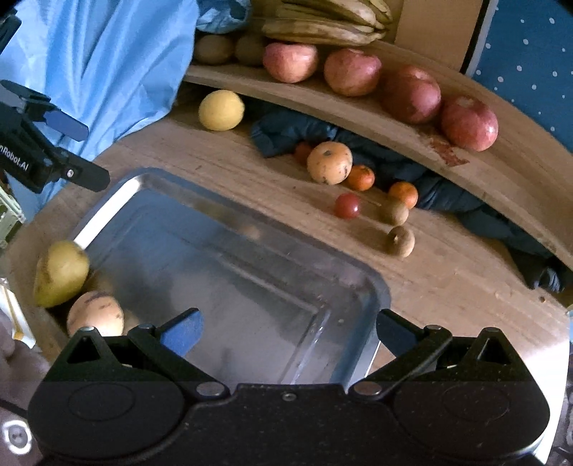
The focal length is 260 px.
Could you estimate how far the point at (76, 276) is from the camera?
around 17.6 centimeters
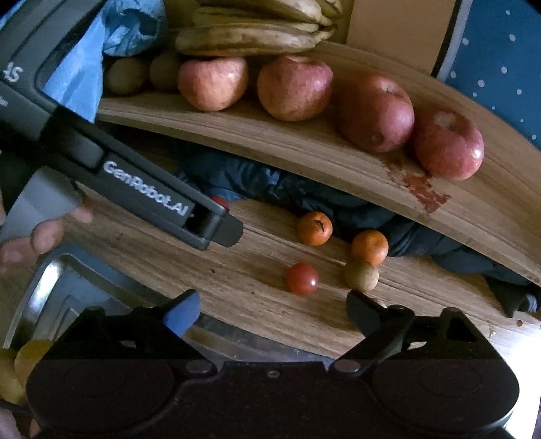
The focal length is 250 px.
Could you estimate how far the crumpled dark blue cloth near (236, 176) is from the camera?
around 21.0 centimeters
